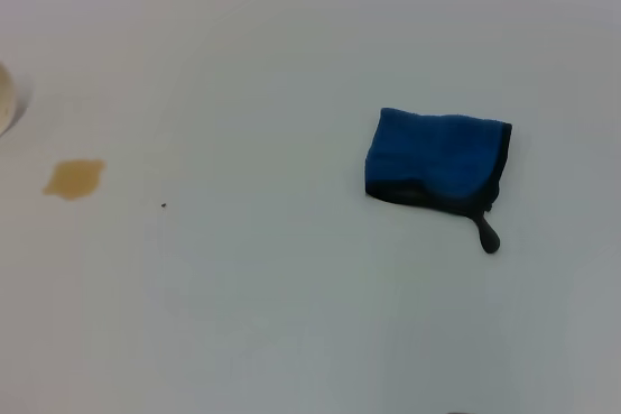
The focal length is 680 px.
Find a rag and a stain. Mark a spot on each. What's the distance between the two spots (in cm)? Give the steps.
Rag: at (438, 157), depth ≈ 59.9 cm
Stain: at (74, 177), depth ≈ 60.5 cm
Offset across the image ≈ 32.1 cm
Depth offset = 60.5 - 59.9 = 0.6 cm
Straight-line distance = √(offset across the image² + depth offset²) = √(32.1² + 0.6²) = 32.1 cm
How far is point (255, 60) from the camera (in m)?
0.686
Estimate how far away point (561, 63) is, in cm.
68.6
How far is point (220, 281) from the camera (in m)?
0.550
